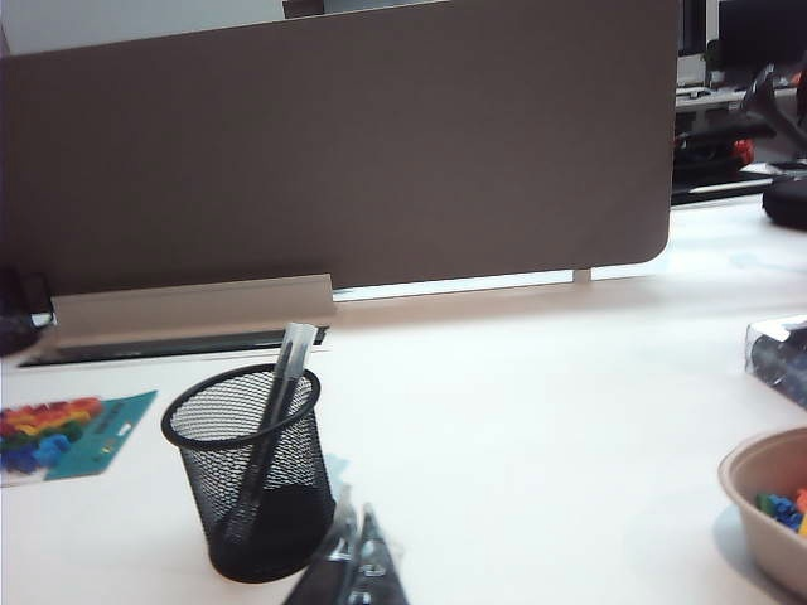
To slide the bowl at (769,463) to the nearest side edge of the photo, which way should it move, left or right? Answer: right
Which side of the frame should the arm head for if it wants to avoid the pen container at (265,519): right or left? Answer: right
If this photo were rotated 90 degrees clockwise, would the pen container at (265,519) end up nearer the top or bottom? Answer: top
